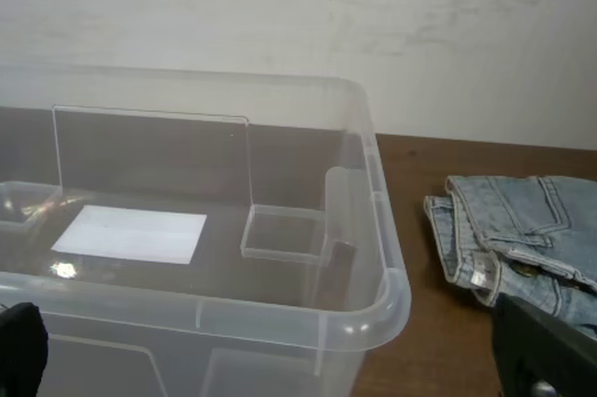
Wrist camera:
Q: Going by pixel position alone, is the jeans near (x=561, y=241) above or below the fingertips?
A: Above.
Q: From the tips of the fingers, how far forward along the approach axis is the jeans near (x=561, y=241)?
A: 22.1 centimeters.
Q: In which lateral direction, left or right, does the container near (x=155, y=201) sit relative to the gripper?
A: Left.
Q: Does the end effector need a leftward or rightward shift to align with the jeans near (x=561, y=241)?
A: Right.
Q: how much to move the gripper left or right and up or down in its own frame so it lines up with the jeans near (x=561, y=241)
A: Right: 25.1 centimeters, down: 12.8 centimeters.
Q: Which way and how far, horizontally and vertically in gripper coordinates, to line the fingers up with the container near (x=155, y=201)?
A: Left: 9.9 centimeters, down: 14.3 centimeters.
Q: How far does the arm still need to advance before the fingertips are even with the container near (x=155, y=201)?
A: 31.4 centimeters.
